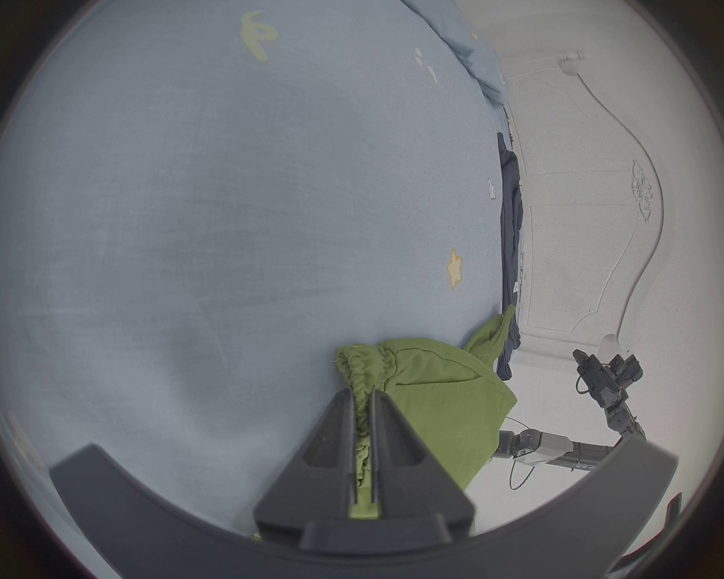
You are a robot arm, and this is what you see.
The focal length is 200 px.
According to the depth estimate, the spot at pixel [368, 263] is 10 centimeters from the camera.
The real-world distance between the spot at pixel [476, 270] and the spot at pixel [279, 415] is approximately 25 centimeters.
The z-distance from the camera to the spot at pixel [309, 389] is 8 centimeters.
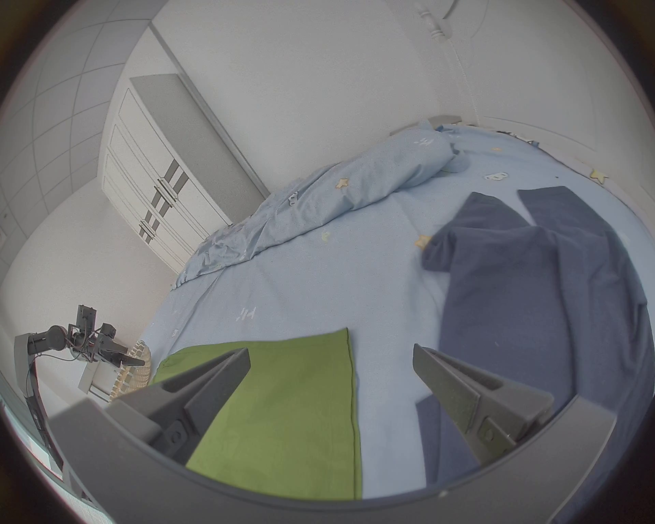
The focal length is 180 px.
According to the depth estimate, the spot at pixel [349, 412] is 13 centimeters from the camera.
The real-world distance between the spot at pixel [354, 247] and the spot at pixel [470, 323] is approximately 21 centimeters.
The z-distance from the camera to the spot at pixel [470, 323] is 12 centimeters.
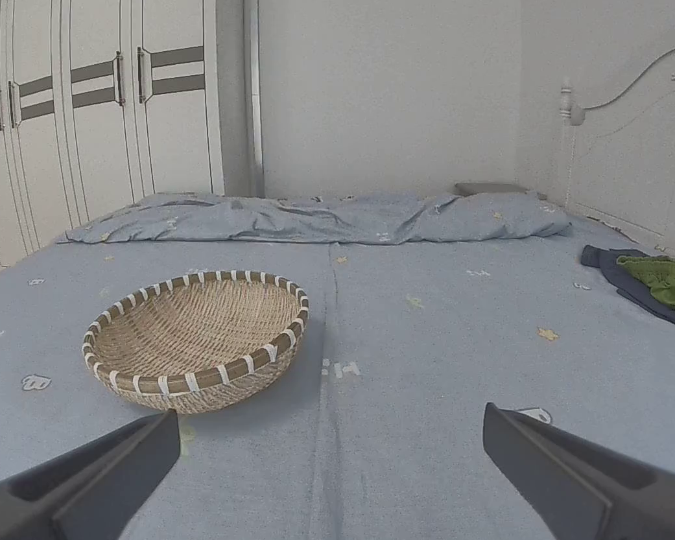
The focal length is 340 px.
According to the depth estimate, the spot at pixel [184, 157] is 133 centimeters from the camera.
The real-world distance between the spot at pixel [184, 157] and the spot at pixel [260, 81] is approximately 70 centimeters.
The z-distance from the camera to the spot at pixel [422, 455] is 30 centimeters.
